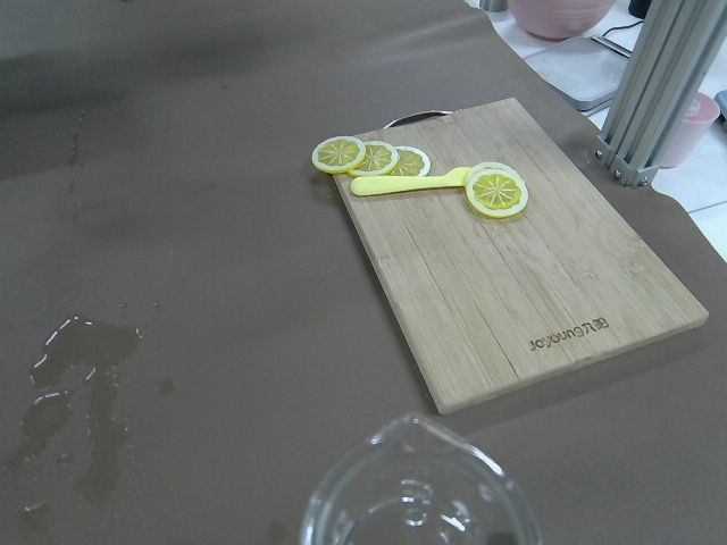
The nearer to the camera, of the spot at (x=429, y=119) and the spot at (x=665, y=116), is the spot at (x=665, y=116).
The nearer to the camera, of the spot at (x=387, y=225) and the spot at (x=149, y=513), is the spot at (x=149, y=513).
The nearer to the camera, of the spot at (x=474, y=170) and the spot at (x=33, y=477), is the spot at (x=33, y=477).
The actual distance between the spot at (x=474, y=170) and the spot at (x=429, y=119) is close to 0.126 m.
